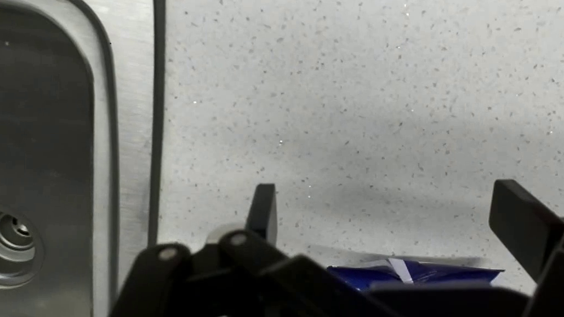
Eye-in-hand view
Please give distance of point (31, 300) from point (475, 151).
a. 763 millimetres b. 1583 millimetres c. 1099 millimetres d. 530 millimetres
d
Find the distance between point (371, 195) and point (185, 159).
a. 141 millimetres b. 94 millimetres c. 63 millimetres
a
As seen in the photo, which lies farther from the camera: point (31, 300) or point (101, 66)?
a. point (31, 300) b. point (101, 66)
a
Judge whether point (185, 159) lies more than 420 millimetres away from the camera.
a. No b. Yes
a
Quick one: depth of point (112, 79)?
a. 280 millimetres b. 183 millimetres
a
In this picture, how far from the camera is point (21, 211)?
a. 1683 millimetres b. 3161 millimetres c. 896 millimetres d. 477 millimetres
d
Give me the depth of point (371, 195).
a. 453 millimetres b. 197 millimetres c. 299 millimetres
c
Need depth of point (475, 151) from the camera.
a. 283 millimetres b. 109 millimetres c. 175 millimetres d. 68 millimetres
a
